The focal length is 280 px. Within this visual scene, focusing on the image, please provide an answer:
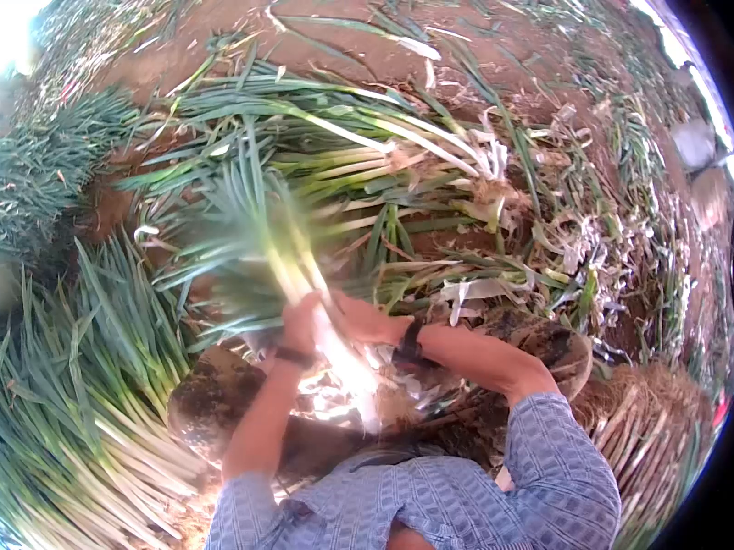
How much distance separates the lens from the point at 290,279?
53.0 centimetres

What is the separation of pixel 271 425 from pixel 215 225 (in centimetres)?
69.2

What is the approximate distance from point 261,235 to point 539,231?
804 millimetres

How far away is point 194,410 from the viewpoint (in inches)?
12.31

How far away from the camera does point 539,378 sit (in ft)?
1.01

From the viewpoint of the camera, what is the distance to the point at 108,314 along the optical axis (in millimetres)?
525

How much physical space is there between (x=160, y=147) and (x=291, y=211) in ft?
2.32

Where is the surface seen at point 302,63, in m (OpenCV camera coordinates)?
(-0.211, -0.802, 0.824)

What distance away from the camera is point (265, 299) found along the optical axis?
0.74 m

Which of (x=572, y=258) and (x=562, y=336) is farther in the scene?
(x=572, y=258)

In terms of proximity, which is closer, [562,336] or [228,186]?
[562,336]

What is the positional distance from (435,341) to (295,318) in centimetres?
23.6

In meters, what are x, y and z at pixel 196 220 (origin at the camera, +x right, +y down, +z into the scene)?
(-0.551, -0.177, 0.785)

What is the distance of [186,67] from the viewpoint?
2.574 feet

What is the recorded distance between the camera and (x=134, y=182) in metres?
0.74

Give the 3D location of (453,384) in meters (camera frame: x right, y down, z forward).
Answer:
(0.276, 0.337, 0.801)

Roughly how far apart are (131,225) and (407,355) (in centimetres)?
101.3

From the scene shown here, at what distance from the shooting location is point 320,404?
2.591 ft

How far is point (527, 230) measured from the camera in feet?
2.67

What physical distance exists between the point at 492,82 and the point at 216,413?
1325mm
